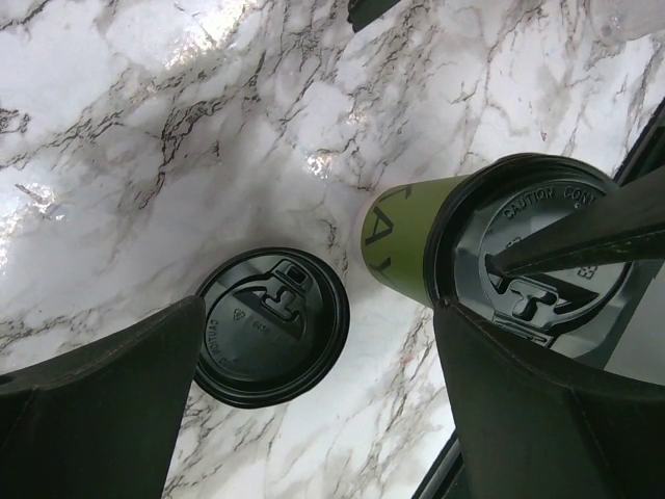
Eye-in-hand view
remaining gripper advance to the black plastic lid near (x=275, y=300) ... 4.5 centimeters
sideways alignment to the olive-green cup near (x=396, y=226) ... right by 3.8 centimeters
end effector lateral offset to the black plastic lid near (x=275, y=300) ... left by 2.7 centimeters
